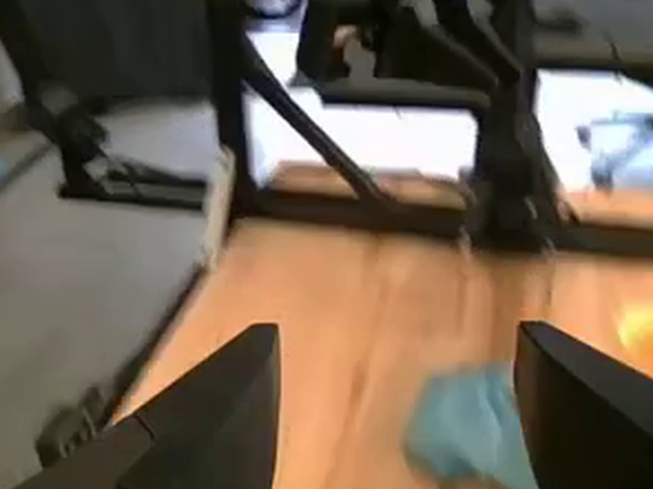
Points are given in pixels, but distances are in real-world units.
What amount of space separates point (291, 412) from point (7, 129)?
3.108 metres

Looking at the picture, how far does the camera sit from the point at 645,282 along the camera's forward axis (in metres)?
0.872

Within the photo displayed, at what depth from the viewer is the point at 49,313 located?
7.254 ft

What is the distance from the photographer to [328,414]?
706mm

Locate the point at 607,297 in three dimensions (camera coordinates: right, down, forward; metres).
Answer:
(0.337, 0.063, 0.849)

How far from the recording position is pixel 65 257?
2.459 metres

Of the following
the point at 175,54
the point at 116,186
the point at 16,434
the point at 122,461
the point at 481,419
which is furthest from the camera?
the point at 175,54

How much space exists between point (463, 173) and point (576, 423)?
39.96 inches

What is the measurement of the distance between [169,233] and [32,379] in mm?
765

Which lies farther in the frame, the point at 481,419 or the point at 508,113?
the point at 508,113

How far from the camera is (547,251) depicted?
929 mm

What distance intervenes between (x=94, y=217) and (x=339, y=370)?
6.975 feet

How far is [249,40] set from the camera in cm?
86.8

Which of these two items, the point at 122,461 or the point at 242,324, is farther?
the point at 242,324

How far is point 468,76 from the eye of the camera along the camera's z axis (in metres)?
0.462

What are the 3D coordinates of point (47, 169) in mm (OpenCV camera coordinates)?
(-1172, -318, 3010)

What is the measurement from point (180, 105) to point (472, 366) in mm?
2978

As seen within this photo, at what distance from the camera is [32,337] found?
212.5cm

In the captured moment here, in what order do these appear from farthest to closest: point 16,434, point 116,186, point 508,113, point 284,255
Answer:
point 16,434 > point 116,186 > point 284,255 > point 508,113

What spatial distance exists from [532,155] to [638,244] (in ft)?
0.685

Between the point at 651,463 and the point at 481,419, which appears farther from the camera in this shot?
the point at 481,419

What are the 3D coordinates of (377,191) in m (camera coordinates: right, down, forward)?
(0.068, -0.071, 0.947)

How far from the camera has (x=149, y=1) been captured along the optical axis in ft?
10.474
